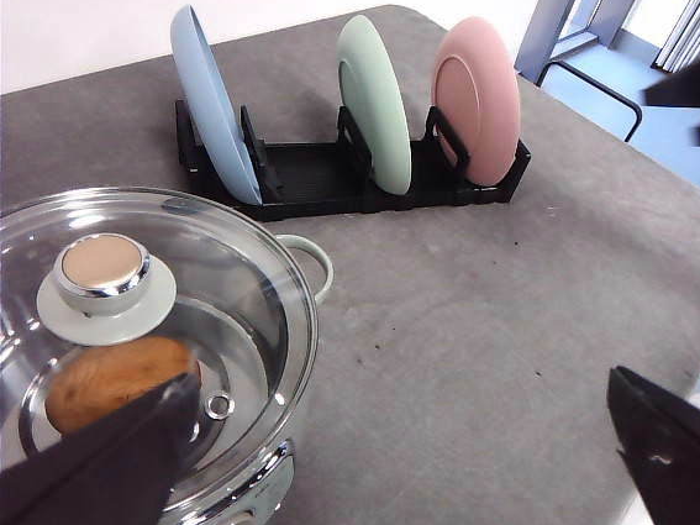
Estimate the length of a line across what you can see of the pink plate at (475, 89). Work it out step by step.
True span ≈ 18.8 cm
Opposite edges: (455, 26), (500, 180)
Apparent span = √((500 − 455)² + (180 − 26)²) = 160 px
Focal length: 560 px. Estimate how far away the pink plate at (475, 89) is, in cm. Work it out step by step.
Distance = focal length × true span / apparent span = 560 × 18.8 / 160 = 65.8 cm
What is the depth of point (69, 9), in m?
0.681
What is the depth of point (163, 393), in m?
0.111
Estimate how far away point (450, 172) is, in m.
0.743
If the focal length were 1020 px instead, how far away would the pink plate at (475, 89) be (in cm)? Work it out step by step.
Distance = focal length × true span / apparent span = 1020 × 18.8 / 160 = 119.8 cm
